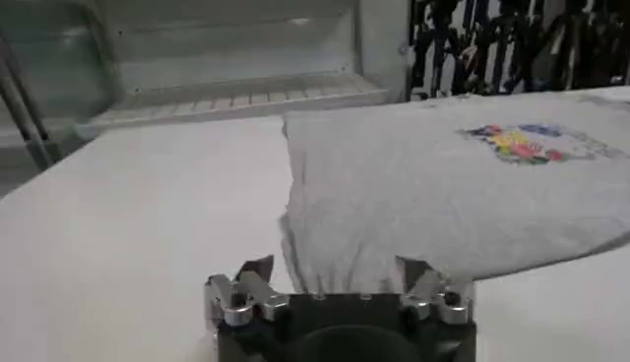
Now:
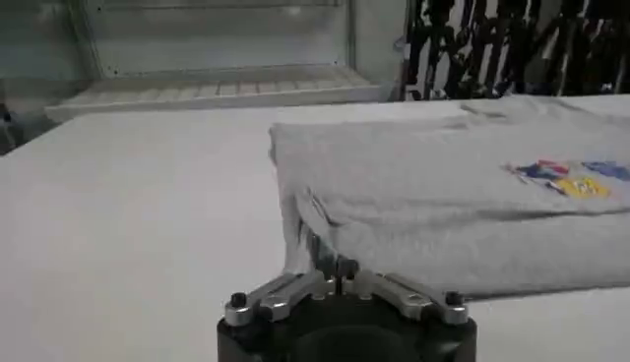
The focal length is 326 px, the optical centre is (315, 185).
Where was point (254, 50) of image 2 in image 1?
[264, 62]
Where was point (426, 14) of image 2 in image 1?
[429, 18]
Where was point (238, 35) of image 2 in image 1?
[249, 49]
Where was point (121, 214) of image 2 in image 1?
[151, 211]
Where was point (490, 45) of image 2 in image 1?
[495, 44]
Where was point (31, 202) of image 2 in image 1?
[75, 204]
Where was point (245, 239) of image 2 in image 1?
[259, 228]
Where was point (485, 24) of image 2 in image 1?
[489, 23]
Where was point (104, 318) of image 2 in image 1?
[144, 291]
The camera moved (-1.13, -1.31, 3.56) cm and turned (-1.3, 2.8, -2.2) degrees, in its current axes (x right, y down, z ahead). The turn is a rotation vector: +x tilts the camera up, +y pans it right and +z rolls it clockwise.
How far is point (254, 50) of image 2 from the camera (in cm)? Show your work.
Same point in image 1: (264, 62)
Lens distortion: small
With the camera's turn undone = (264, 62) rotated by (1.3, -2.8, 2.2) degrees = (252, 50)
Shift in x = 252 - 254 = -2 px, too small to triangulate
Depth by eye ≈ 119.8 cm
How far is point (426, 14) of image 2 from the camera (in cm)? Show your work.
Same point in image 1: (429, 18)
Lens distortion: small
With the camera's turn undone = (429, 18) rotated by (1.3, -2.8, 2.2) degrees = (419, 16)
Shift in x = 419 - 426 = -7 px, too small to triangulate
Depth by eye ≈ 108.3 cm
